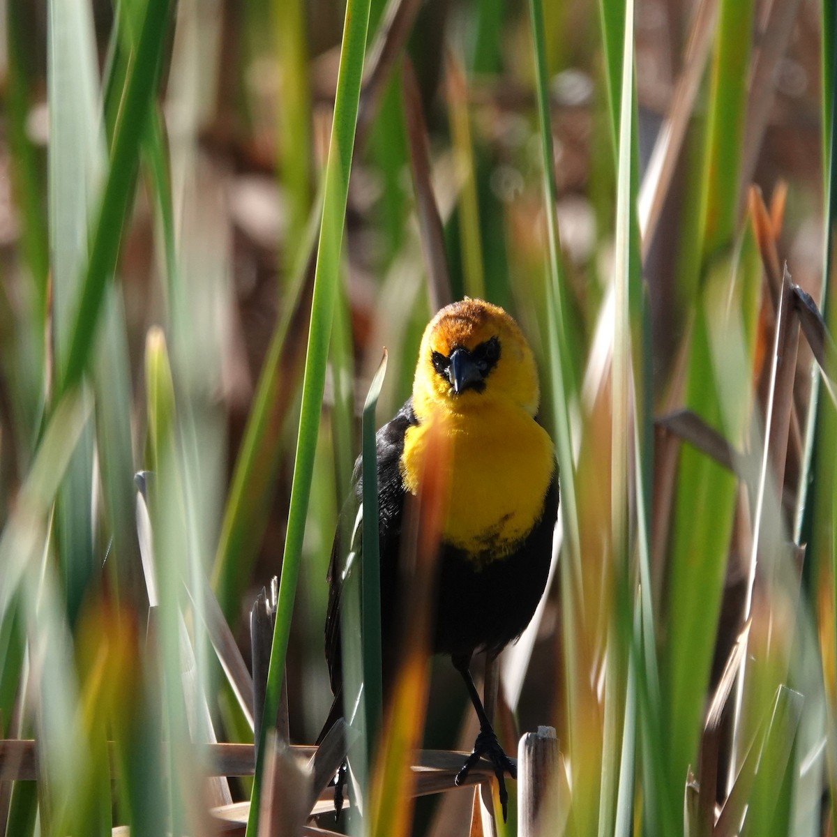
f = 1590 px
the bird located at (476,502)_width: 7.1 centimetres
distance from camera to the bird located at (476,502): 54.4 centimetres
